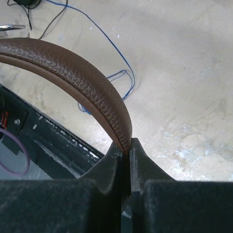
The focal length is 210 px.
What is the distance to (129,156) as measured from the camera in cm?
10.7

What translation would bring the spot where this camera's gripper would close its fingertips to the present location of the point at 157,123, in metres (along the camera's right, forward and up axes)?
(0.072, 0.247, 0.004)

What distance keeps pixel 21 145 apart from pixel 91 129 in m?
0.17

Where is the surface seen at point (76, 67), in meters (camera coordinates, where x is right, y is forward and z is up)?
(-0.020, 0.108, 0.025)

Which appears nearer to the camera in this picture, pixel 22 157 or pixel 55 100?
pixel 55 100

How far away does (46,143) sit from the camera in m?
0.51

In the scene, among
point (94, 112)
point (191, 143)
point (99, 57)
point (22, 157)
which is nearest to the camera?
point (94, 112)

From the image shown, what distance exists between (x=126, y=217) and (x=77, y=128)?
391 mm

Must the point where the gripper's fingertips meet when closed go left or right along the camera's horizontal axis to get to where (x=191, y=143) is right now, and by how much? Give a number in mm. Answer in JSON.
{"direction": "right", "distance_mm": 126}

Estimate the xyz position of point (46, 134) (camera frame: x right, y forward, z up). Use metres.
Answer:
(-0.166, 0.513, -0.042)

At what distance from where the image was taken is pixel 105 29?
1.470 feet

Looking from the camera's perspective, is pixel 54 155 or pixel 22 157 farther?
pixel 22 157

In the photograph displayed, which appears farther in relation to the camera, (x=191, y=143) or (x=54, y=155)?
(x=54, y=155)

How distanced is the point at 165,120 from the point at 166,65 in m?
0.10

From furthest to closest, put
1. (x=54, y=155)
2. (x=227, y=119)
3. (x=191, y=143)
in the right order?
(x=54, y=155) → (x=191, y=143) → (x=227, y=119)

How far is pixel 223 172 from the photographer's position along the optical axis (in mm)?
345

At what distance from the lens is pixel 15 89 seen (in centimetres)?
56.7

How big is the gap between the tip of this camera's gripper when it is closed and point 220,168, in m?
0.27

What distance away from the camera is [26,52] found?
0.341 feet

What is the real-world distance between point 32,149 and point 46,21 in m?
0.31

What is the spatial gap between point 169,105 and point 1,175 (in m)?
0.48

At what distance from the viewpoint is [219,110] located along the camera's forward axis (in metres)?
0.35

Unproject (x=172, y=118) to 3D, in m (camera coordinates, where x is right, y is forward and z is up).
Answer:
(0.103, 0.384, -0.003)

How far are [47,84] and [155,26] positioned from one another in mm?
283

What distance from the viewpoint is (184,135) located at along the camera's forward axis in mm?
374

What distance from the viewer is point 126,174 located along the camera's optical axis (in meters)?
0.09

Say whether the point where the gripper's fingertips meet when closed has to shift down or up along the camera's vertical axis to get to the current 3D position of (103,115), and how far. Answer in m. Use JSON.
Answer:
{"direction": "up", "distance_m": 0.018}
